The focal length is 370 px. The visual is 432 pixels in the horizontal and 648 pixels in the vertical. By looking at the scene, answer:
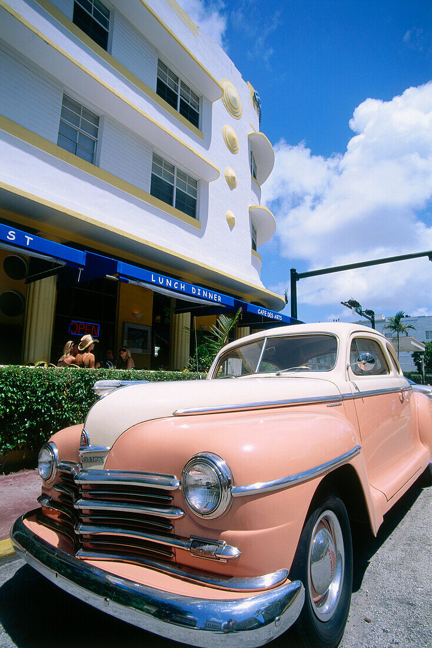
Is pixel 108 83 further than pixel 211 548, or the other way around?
pixel 108 83

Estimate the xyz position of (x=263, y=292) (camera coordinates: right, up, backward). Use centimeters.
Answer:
(165, 108, -1277)

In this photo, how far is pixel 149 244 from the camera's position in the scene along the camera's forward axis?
8500 mm

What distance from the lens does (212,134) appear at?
40.2ft

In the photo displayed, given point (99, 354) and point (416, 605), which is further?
point (99, 354)

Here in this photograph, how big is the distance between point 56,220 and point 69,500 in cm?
624

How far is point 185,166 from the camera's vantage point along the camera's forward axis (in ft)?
36.1

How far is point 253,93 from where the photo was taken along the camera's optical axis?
50.0 ft

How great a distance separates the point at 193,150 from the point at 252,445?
10447 millimetres

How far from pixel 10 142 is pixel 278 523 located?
792cm

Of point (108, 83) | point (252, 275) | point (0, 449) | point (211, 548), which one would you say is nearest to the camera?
point (211, 548)

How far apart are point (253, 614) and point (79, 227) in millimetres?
7363

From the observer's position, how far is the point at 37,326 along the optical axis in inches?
281

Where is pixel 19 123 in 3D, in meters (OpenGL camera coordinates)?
(-3.78, 3.85, -7.14)

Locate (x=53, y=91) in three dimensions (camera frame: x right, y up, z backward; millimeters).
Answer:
(-3417, 4875, -7801)

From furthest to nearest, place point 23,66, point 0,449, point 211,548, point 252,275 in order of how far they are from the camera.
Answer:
point 252,275
point 23,66
point 0,449
point 211,548

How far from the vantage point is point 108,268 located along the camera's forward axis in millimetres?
6773

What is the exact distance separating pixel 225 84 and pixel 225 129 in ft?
5.65

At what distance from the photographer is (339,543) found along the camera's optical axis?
2021mm

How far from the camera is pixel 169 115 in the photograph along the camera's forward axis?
10523mm

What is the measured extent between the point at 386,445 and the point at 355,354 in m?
0.77

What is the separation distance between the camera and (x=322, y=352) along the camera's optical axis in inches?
118

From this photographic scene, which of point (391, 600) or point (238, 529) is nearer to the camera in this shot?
point (238, 529)
